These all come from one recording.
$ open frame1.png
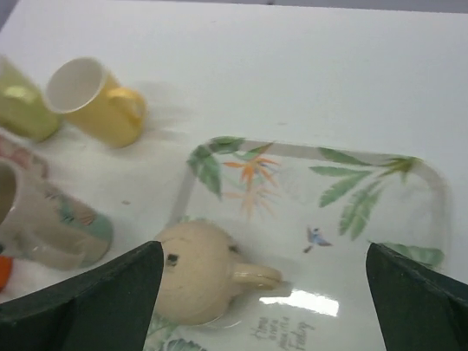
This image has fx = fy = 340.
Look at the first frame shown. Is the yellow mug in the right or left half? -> left
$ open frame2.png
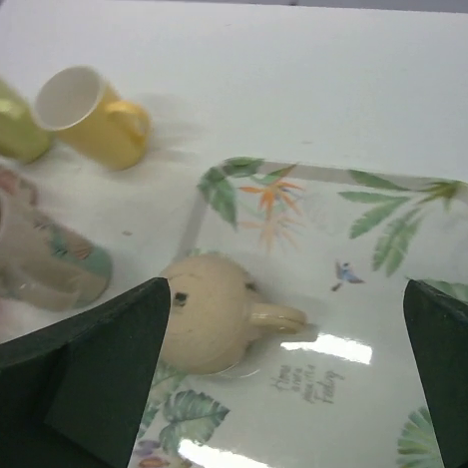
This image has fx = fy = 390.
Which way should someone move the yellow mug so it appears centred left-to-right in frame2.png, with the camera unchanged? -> right
